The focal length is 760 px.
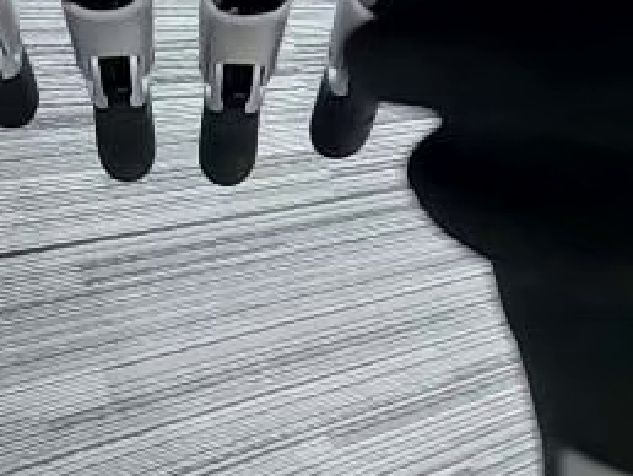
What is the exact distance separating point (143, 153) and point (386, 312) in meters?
0.568

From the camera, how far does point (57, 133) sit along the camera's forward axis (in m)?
0.571

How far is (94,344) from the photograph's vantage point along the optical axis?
0.562 m

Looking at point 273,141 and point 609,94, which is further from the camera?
point 273,141

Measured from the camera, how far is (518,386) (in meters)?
0.836

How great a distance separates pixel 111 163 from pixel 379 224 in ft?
1.874

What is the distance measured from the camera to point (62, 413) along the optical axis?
53.9 cm

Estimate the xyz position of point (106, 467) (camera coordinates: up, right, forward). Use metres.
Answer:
(-0.173, -0.157, 0.553)

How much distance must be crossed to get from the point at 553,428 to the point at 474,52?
0.129 feet

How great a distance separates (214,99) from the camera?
0.569 feet

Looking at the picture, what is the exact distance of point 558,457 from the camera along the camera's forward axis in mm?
81

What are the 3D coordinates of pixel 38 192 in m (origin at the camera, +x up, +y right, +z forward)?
(0.035, -0.209, 0.554)

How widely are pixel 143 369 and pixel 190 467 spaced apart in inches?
3.45

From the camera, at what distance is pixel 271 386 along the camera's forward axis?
652 mm

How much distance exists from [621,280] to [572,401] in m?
0.016

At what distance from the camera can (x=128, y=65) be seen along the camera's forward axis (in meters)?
0.158

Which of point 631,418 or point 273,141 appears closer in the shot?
point 631,418

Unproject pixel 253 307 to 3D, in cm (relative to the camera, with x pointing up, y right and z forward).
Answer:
(-6.1, -5.4, 65.5)

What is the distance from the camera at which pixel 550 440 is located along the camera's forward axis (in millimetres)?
81

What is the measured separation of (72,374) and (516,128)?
0.534 m
